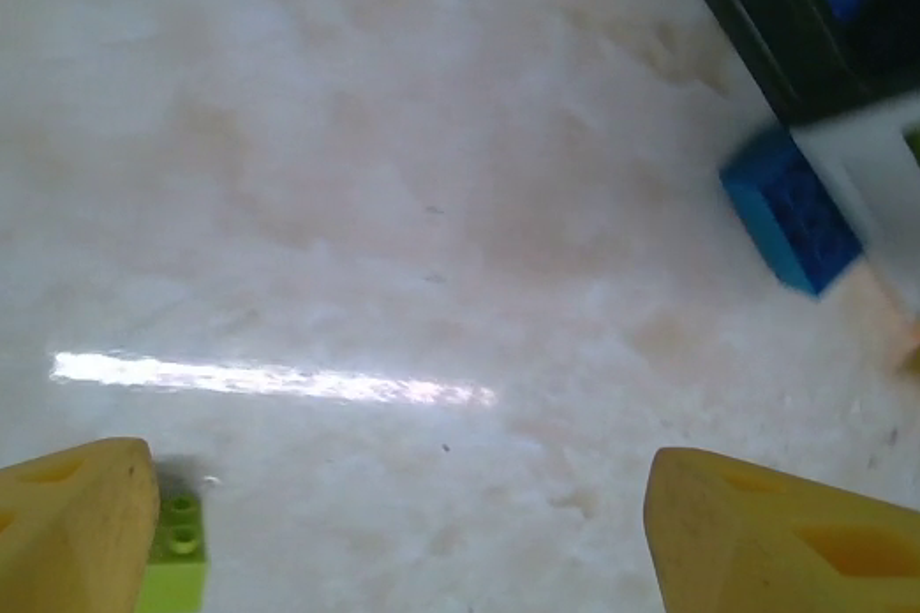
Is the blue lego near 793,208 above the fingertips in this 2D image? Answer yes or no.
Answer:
yes
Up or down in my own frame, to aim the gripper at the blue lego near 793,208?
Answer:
down
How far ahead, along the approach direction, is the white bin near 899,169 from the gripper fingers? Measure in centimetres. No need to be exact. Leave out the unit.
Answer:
16
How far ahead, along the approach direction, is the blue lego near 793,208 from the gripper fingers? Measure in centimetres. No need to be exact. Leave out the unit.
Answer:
17
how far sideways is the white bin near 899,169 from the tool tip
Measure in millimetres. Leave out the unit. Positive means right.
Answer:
+177
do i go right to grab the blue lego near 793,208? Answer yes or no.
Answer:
yes
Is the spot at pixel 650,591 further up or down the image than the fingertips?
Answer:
down
